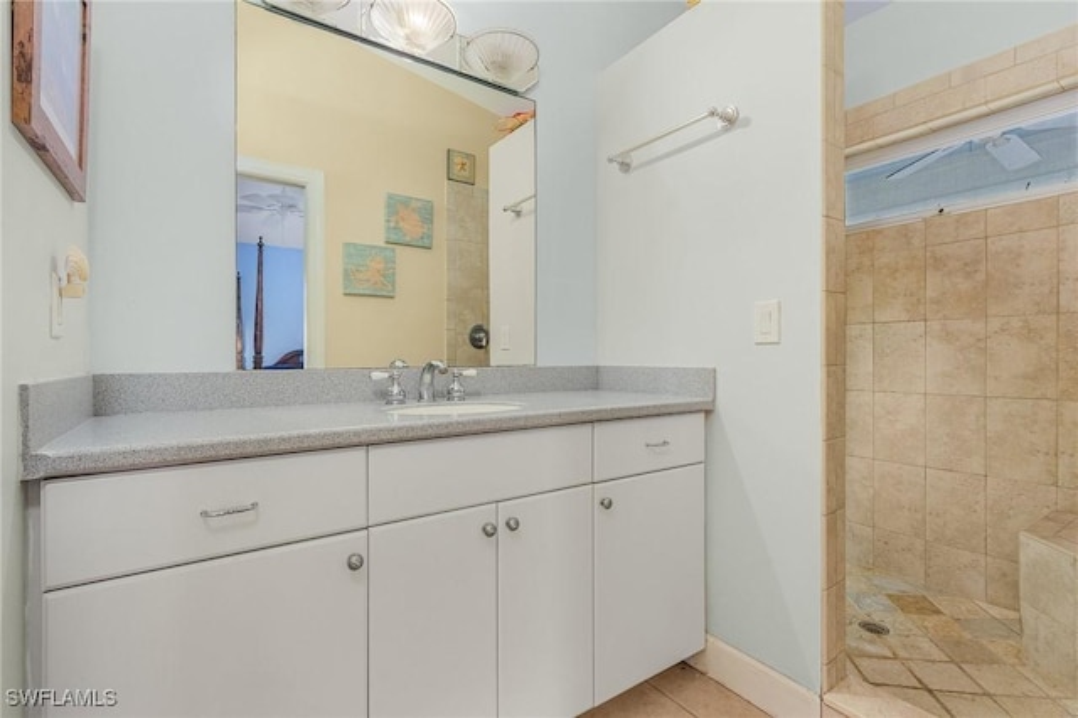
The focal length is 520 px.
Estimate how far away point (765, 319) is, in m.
1.492
